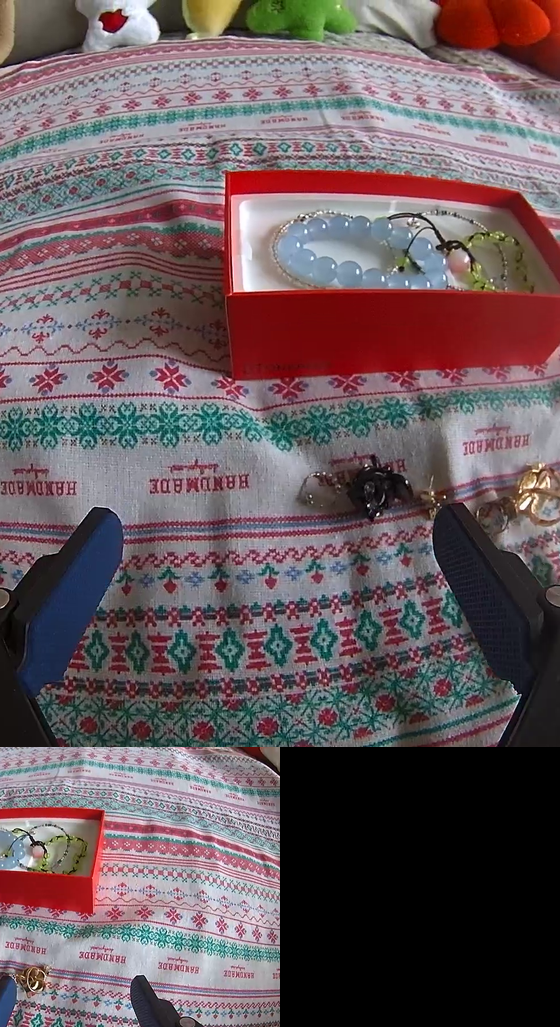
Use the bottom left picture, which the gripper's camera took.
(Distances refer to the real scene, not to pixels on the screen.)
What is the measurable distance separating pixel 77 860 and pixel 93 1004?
0.430 ft

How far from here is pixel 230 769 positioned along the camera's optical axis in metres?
0.39

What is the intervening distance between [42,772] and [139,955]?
35.1 centimetres

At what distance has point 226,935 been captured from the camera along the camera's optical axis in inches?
8.66

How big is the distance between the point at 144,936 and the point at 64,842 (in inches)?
4.72

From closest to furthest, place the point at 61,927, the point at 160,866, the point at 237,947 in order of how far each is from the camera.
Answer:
the point at 61,927, the point at 237,947, the point at 160,866

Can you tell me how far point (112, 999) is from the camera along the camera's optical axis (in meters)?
0.17

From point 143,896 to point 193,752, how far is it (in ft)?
1.25

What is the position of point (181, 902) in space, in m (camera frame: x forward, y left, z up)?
(0.231, -0.044, -0.015)

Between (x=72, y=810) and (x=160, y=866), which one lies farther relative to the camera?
(x=160, y=866)

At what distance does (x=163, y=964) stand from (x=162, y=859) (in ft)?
0.42

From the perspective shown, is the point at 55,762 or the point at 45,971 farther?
the point at 55,762

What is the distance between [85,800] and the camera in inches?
11.41

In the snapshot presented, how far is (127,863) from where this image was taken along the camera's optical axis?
256 mm

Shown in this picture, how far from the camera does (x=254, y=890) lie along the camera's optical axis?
0.26 metres

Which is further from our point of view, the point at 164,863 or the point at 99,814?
the point at 164,863

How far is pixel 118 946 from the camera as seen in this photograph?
18.8 cm

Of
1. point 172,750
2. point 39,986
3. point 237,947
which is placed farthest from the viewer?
point 172,750

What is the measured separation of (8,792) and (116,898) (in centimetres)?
25.4

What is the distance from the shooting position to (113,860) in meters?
0.26

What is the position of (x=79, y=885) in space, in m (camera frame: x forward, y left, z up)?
(0.176, 0.049, 0.001)

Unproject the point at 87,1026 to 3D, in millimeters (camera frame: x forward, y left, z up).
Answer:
(147, 37, -111)

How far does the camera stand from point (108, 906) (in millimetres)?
219
